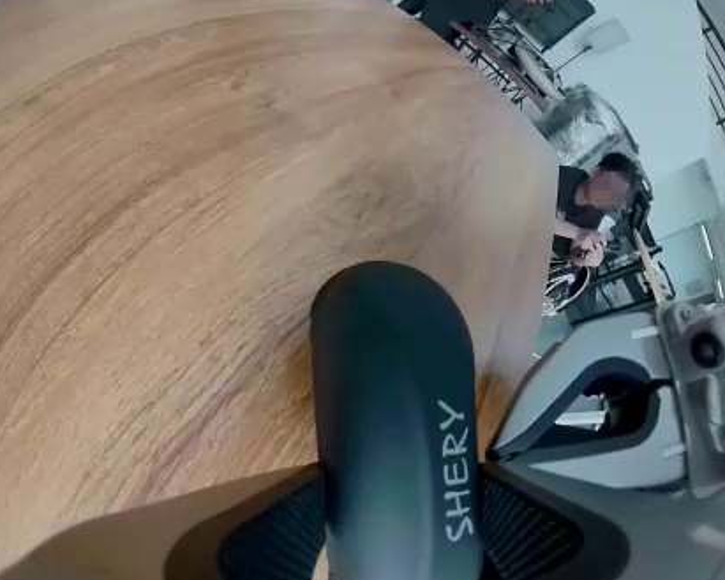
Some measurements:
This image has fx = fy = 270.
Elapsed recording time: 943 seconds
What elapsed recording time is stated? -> The stated elapsed recording time is 943 seconds.
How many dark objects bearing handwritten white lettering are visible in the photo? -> There is one such object.
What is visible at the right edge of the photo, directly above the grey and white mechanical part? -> A seated person
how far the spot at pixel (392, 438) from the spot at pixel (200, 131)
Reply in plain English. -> A straight line from the spot at pixel (392, 438) to the spot at pixel (200, 131) would be 20.3 cm long.
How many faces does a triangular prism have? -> Five faces
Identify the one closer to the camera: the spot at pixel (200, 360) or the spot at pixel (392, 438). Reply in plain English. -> Of the spot at pixel (200, 360) and the spot at pixel (392, 438), the camera is closer to the spot at pixel (392, 438).
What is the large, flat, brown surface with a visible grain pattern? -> It is a wooden tabletop.
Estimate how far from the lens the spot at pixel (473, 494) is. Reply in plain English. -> From where the picture was taken, the spot at pixel (473, 494) is about 6.4 cm away.
